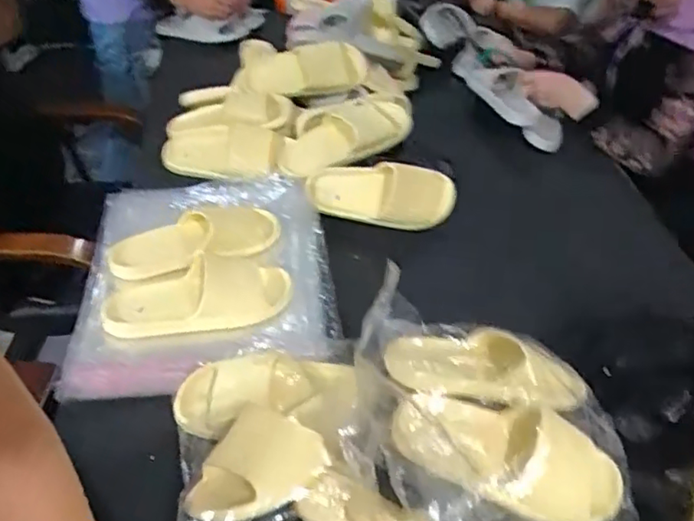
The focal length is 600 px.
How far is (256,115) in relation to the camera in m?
1.165

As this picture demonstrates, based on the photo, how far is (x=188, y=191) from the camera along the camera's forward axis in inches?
40.81

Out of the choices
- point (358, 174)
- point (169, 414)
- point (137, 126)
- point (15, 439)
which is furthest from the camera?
point (137, 126)

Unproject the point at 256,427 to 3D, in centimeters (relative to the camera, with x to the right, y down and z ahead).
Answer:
(-9.9, 18.2, 65.1)

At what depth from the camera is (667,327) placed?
2.590ft

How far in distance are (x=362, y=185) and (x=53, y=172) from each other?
1508 mm

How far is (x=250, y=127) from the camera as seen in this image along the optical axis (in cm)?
115.8

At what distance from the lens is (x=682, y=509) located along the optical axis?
648 millimetres

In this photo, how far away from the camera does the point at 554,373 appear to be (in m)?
0.666

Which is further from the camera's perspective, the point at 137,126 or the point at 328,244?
the point at 137,126

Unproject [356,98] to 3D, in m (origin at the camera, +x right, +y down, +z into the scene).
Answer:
(0.019, -0.323, 1.190)

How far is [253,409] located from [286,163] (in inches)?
24.27

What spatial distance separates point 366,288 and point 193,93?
578 mm

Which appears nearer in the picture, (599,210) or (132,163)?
(599,210)

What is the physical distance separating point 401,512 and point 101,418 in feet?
1.296

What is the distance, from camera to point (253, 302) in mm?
838

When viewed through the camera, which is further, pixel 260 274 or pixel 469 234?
pixel 469 234

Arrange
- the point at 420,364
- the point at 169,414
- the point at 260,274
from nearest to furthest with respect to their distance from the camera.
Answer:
the point at 420,364, the point at 169,414, the point at 260,274

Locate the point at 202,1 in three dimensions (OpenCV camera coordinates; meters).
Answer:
(-0.400, -0.719, 1.656)

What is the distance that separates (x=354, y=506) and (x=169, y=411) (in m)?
0.272

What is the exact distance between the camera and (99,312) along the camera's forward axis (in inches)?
32.26

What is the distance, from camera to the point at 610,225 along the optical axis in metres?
1.176

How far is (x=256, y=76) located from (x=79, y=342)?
0.858 m
